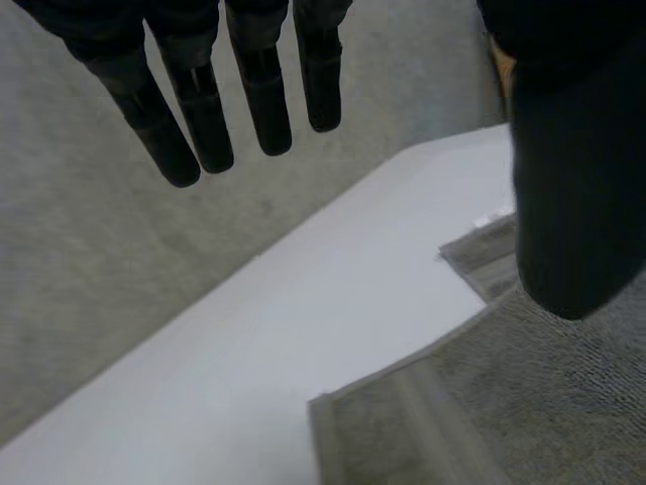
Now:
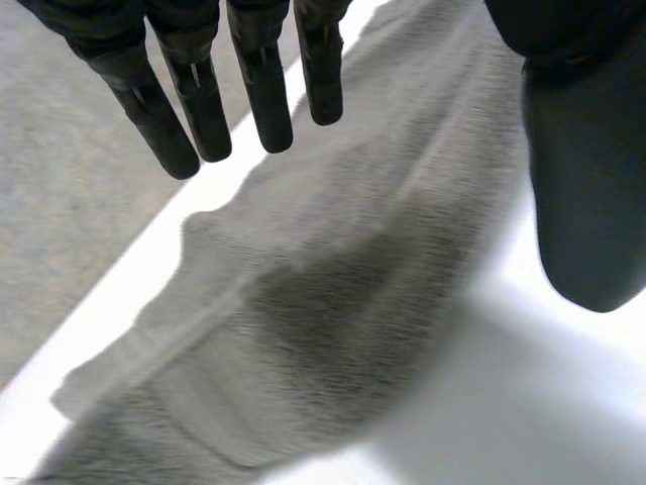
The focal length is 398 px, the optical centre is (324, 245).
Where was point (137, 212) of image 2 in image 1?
[97, 354]
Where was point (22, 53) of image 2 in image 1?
[38, 178]
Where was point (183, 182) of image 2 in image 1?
[158, 326]
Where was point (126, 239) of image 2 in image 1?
[74, 384]
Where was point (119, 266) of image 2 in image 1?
[55, 418]
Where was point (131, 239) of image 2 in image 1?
[80, 385]
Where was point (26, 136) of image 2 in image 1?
[5, 256]
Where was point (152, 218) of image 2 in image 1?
[112, 363]
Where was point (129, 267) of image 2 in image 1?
[69, 425]
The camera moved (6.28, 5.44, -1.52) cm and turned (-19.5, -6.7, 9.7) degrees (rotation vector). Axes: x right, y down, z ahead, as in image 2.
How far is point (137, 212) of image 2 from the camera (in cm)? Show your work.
Same point in image 1: (97, 354)
Lens distortion: small
Corrected for the turn = (97, 354) rotated by (19.5, 6.7, -9.7) degrees = (172, 244)
Disparity in x = 172 − 137 = 35 px
Pixels from centre = 172 − 324 = -152 px
Depth = (focal length × move right − pixels from centre × move ahead) / disparity = (398 × 6.28 − (-152) × (-1.52)) / 35 = (2499.44 − 231.04) / 35 = 2268.4 / 35 = 64.8 cm
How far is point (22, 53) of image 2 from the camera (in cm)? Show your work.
Same point in image 1: (38, 178)
Lens distortion: small
Corrected for the turn = (38, 178) rotated by (19.5, 6.7, -9.7) degrees = (61, 86)
Disparity in x = 61 − 22 = 39 px
Pixels from centre = 61 − 324 = -263 px
Depth = (focal length × move right − pixels from centre × move ahead) / disparity = (398 × 6.28 − (-263) × (-1.52)) / 39 = (2499.44 − 399.76) / 39 = 2099.68 / 39 = 53.8 cm
